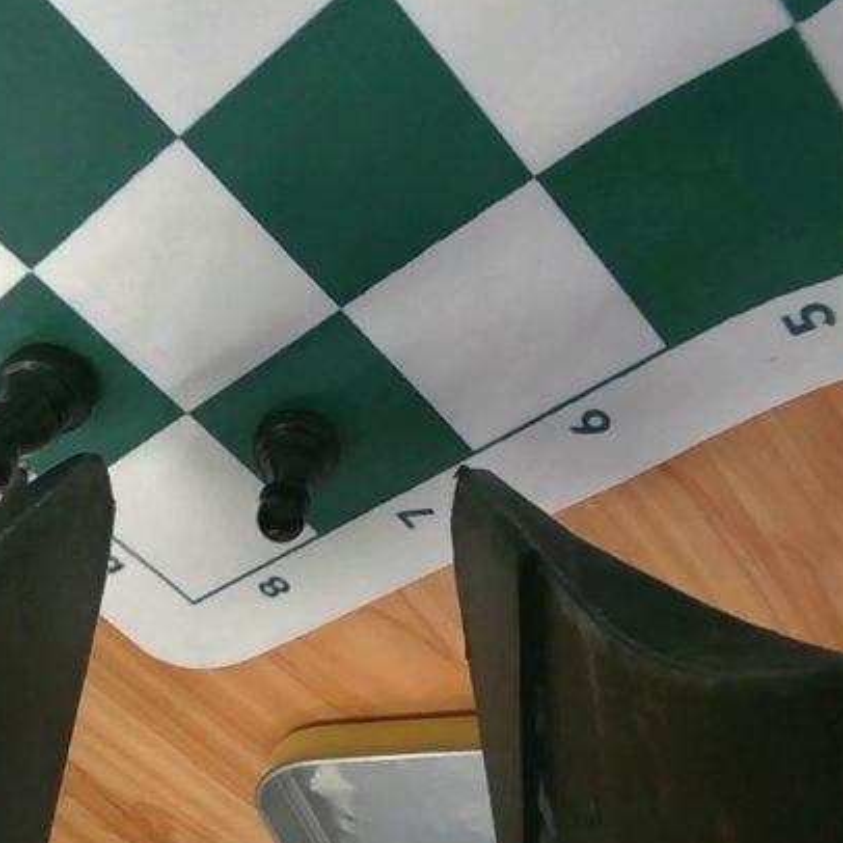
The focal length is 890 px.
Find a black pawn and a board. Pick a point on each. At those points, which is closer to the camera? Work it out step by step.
Black pawn: at (293, 439), depth ≈ 15.7 cm
Board: at (513, 167), depth ≈ 12.8 cm
Depths: 12.8 < 15.7
Closer: board
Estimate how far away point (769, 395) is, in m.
0.142
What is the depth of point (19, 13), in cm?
12.6
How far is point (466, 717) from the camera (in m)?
0.201
